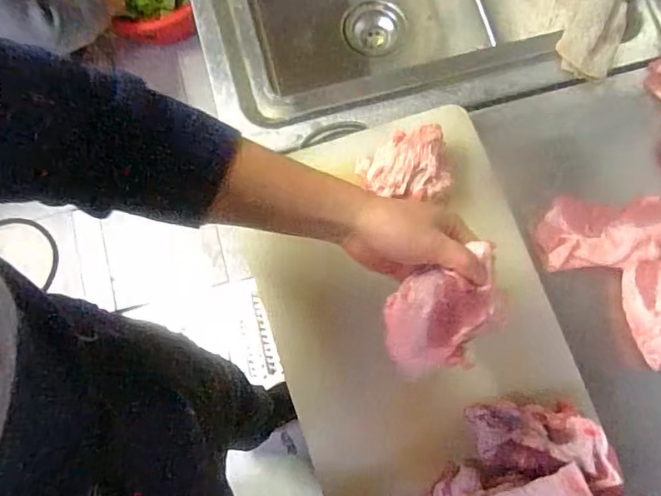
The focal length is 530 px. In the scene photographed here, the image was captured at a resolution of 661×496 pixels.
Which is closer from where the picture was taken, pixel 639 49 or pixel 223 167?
pixel 223 167

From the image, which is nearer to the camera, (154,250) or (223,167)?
(223,167)

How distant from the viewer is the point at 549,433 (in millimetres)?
468

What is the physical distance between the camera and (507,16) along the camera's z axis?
3.031ft

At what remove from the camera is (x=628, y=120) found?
0.623 metres

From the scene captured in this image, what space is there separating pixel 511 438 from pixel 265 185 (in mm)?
325

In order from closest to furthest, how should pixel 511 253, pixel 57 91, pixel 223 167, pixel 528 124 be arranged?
pixel 57 91, pixel 223 167, pixel 511 253, pixel 528 124

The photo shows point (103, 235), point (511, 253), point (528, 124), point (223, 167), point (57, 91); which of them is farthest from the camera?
point (103, 235)

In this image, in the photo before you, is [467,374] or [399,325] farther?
[467,374]

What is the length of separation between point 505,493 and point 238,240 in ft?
3.257

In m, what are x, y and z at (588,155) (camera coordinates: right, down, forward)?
(0.306, -0.109, 0.620)

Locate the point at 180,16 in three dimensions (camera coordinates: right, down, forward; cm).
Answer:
(-37.4, -57.9, 142.1)

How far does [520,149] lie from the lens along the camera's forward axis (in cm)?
63.2

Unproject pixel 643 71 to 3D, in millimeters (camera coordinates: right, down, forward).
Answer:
(375, -210, 628)

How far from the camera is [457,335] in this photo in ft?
1.341

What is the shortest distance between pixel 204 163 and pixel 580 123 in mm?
454

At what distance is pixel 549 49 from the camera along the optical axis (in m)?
0.652

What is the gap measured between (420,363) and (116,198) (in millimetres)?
269

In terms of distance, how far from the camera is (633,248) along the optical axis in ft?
1.803

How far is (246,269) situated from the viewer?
53.48 inches

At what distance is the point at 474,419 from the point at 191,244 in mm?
991

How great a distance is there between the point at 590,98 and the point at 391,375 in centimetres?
41.1

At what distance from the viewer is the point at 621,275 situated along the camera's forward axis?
55.2 cm
